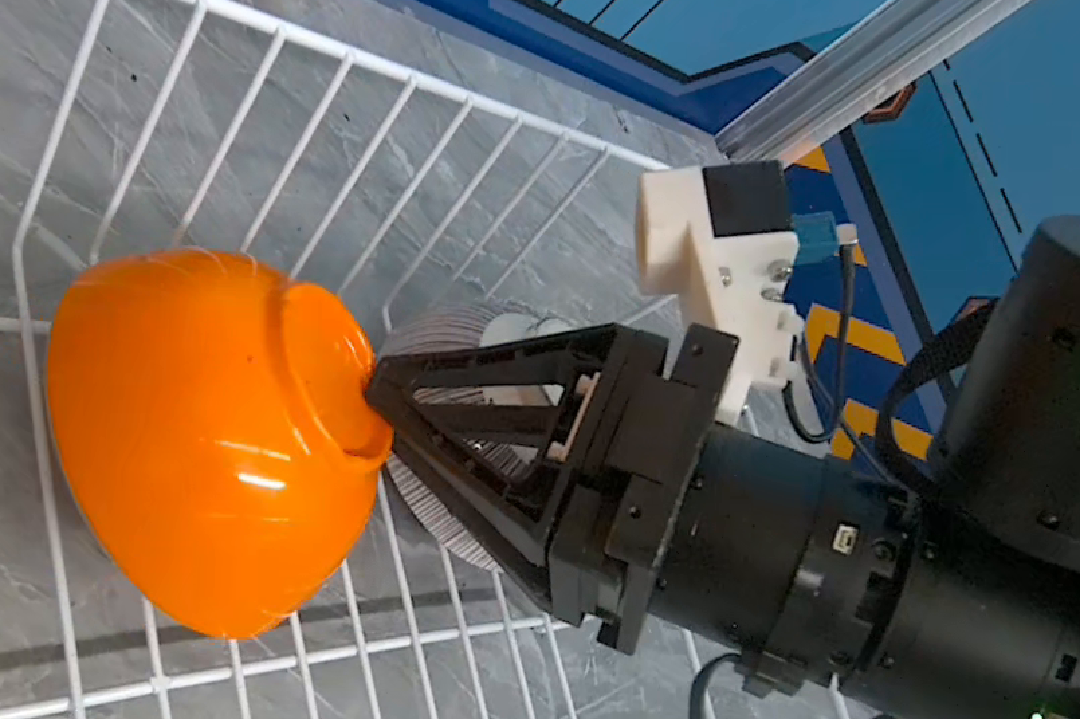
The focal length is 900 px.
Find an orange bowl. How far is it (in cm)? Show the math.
Pixel: (223, 439)
Opposite edges: (66, 475), (366, 404)
Size in the image = sqrt((366 - 66)**2 + (475 - 404)**2) = 308 px
Real size ~ 8.6 cm
Distance = focal length * real size / size in the image = 900 * 8.6 / 308 = 25.1 cm
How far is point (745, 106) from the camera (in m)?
0.763
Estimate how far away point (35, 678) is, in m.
0.273
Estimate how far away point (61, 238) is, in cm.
32.9
